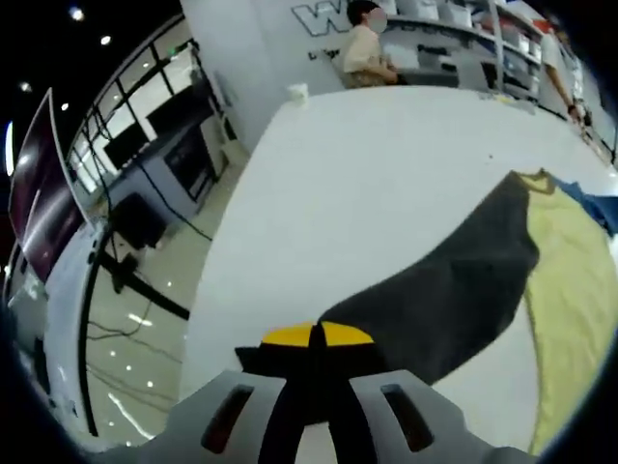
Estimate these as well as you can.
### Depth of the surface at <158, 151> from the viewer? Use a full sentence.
The surface at <158, 151> sits 48.3 in from the camera.

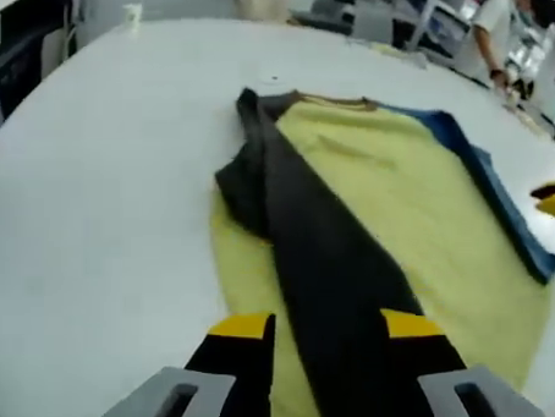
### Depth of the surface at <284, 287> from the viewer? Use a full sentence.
The surface at <284, 287> sits 6.1 in from the camera.

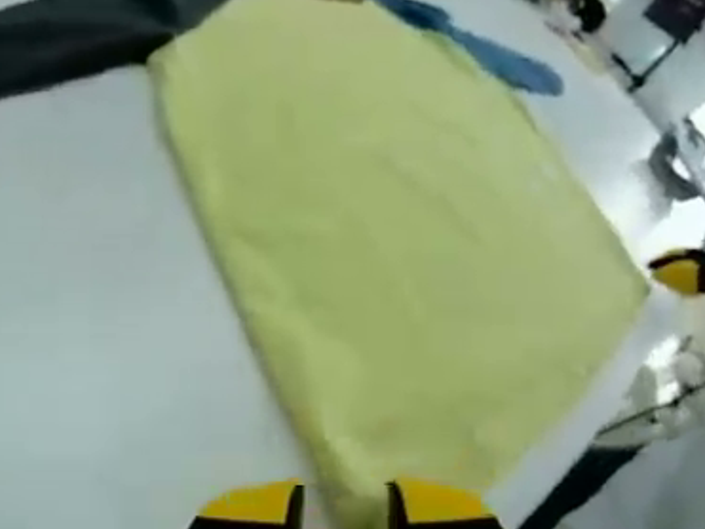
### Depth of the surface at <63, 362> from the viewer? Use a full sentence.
The surface at <63, 362> sits 4.2 in from the camera.

